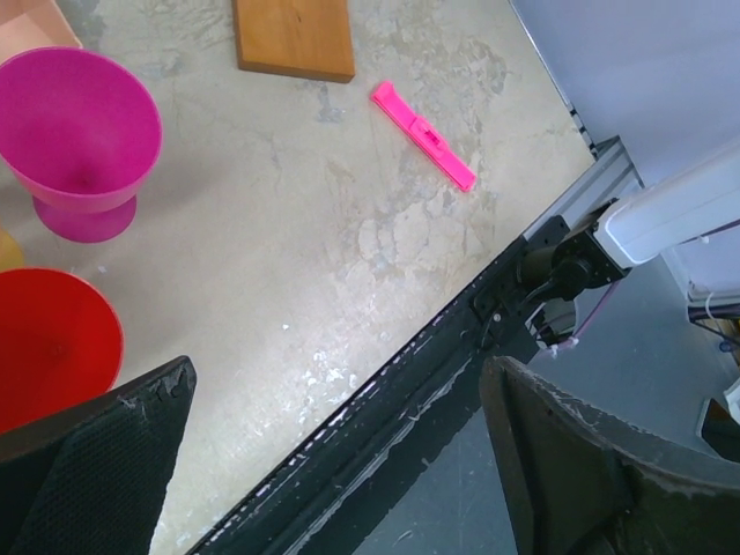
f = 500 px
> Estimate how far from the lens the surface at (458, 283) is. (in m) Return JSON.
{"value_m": 0.582}
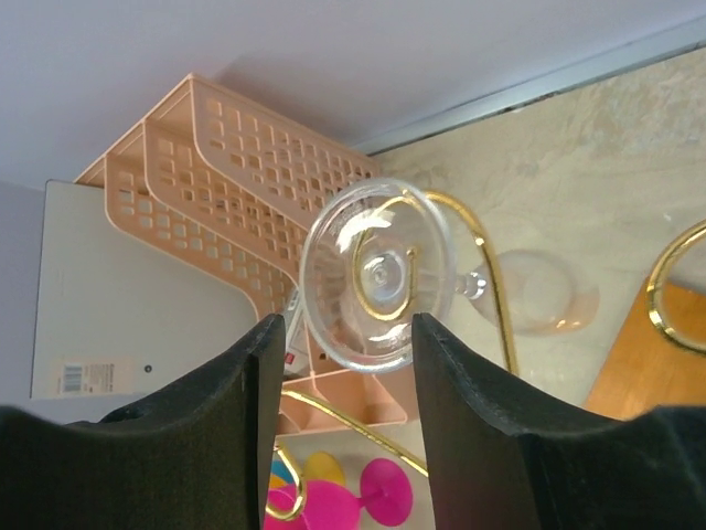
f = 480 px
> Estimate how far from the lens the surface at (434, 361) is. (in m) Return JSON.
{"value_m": 0.112}
